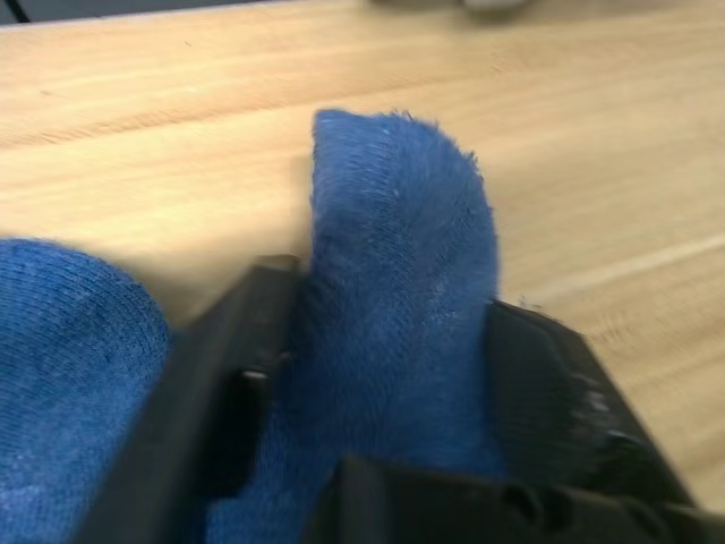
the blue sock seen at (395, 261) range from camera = 9.5 centimetres
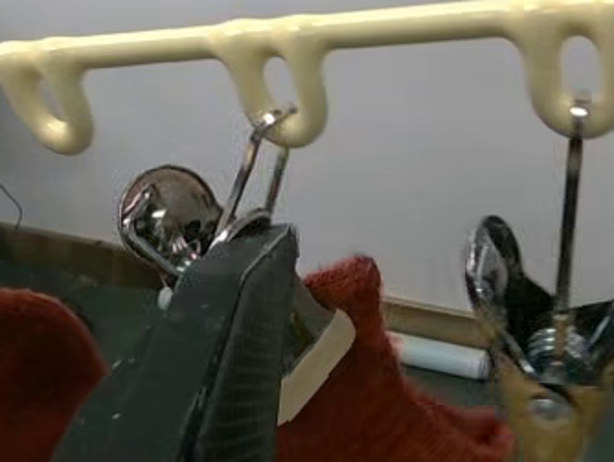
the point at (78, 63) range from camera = 13.4 centimetres
